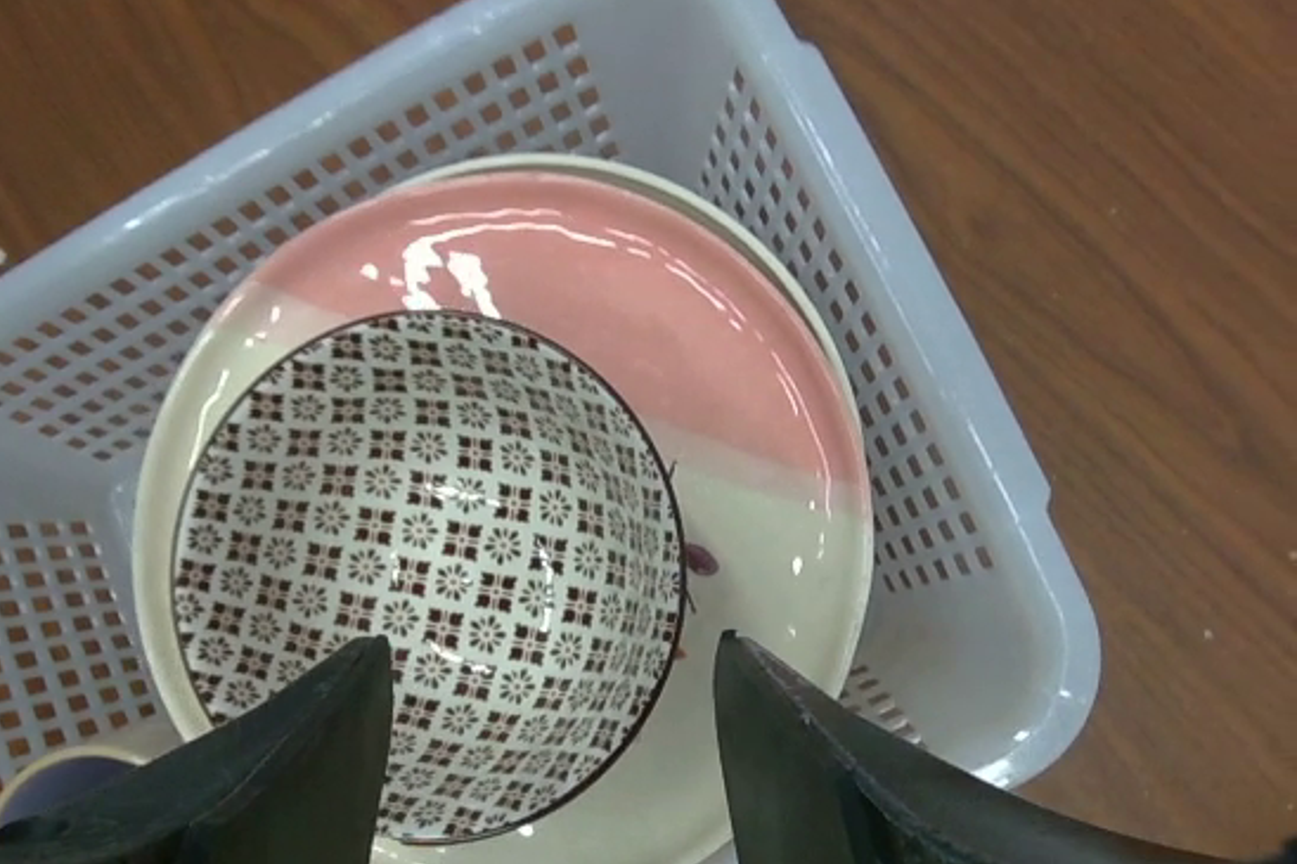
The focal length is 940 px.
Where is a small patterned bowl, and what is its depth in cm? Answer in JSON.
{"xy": [431, 481], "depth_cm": 23.1}
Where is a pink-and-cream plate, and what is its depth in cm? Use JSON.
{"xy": [583, 261], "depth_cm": 26.5}
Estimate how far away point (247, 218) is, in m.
0.304
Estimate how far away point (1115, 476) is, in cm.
32.9
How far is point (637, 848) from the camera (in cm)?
24.8
